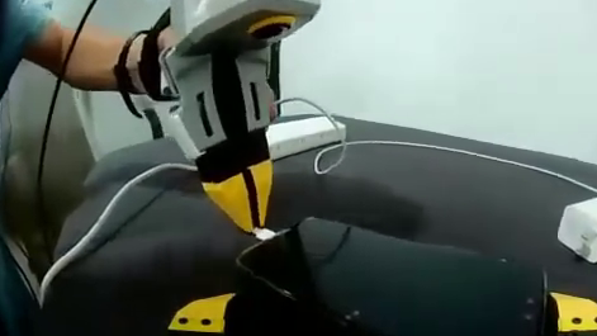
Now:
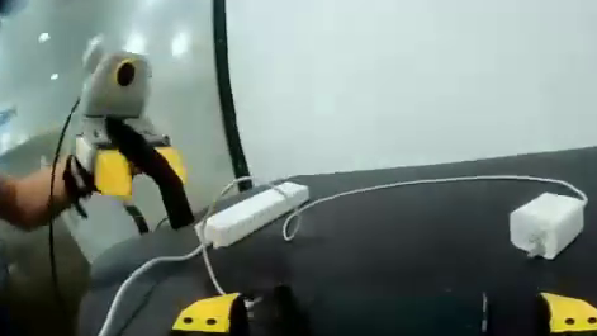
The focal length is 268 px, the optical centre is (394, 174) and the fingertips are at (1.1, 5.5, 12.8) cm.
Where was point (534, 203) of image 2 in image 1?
[589, 203]
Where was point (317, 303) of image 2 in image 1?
[346, 248]
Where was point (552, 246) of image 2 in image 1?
out of view
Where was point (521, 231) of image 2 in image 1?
[572, 226]
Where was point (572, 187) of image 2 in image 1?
out of view
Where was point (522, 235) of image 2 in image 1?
[573, 230]
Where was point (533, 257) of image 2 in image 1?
[575, 256]
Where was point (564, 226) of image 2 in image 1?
out of view
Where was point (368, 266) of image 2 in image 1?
[409, 220]
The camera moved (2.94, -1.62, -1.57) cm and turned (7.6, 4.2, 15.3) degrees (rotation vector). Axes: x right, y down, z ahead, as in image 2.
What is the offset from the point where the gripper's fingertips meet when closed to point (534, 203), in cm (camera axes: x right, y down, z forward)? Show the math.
Same point in image 1: (589, 203)
Lens distortion: too large to triangulate
Depth ≈ 18.7 cm
Right of the camera ≈ 10.8 cm
Down from the camera ≈ 2.3 cm
From the fingertips = (right, down, depth) - fingertips = (10.8, 2.3, 18.7) - (1.1, 5.5, 12.8) = (9.7, -3.2, 5.9) cm
If I closed now, would that point be between the fingertips? no
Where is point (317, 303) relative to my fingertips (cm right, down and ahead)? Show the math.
Same point in image 1: (346, 248)
Lens distortion: too large to triangulate
Depth ≈ 16.8 cm
Right of the camera ≈ -5.4 cm
Down from the camera ≈ 9.1 cm
From the fingertips = (right, down, depth) - fingertips = (-5.4, 9.1, 16.8) - (1.1, 5.5, 12.8) = (-6.5, 3.6, 4.0) cm
If I closed now, would that point be between the fingertips? no
